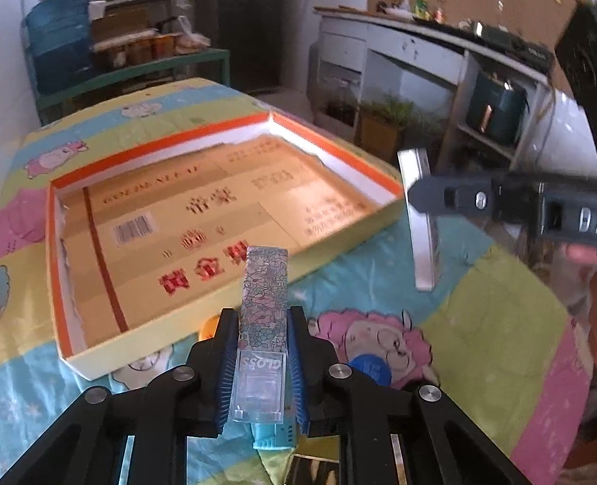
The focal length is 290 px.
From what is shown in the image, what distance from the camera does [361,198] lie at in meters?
0.295

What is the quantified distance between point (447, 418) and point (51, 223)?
295 millimetres

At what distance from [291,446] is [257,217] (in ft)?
0.615

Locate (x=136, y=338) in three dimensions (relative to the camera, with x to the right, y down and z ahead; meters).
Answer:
(-0.088, 0.054, 0.137)

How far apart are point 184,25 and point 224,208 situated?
1.137 m

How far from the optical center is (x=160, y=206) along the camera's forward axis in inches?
9.95

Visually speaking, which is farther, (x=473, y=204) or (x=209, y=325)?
(x=209, y=325)

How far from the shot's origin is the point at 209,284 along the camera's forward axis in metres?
0.201

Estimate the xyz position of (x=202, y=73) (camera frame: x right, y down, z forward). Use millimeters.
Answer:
(-742, -1377, 1992)

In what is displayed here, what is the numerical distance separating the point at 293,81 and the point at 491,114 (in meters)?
1.802

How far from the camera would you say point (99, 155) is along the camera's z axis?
334mm

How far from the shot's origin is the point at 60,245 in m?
0.195

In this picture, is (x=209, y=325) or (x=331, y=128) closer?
(x=209, y=325)

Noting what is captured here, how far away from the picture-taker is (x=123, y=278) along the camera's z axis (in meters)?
0.191

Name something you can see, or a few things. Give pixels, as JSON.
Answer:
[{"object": "slippery clear-ended gloss box", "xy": [263, 327]}]

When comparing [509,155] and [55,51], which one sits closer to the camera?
[55,51]

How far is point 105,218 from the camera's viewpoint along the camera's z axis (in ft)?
0.754

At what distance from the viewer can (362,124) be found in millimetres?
1415
